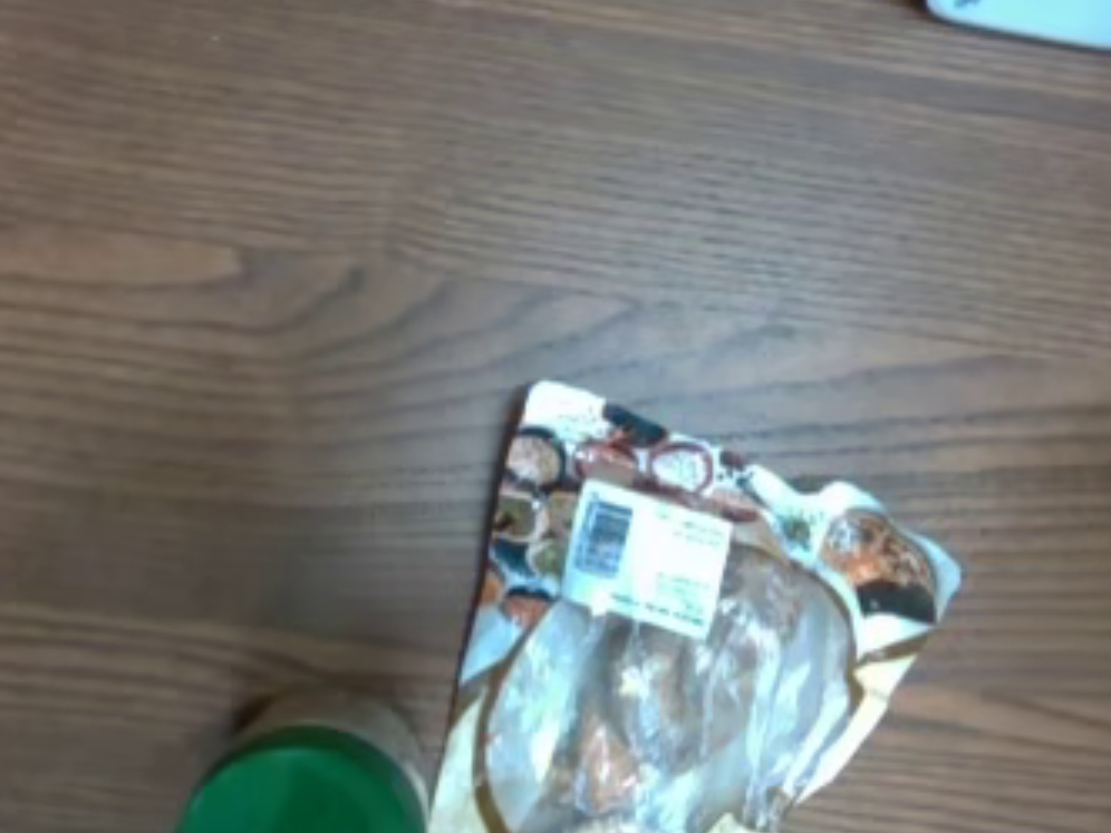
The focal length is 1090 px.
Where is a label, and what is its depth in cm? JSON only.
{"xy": [654, 546], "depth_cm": 34.0}
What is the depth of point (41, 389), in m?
0.349
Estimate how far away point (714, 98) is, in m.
0.368
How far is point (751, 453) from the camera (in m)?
0.375
